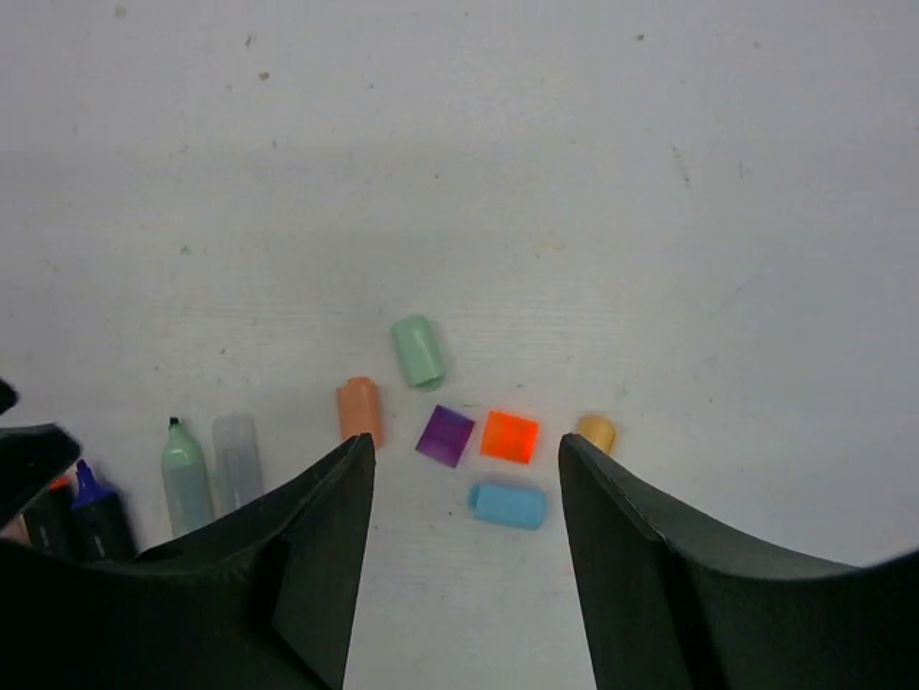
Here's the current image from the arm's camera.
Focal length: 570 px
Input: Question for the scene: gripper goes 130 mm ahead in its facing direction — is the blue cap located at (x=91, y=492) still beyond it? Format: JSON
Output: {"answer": false}
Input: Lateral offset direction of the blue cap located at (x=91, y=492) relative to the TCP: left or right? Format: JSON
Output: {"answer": "left"}
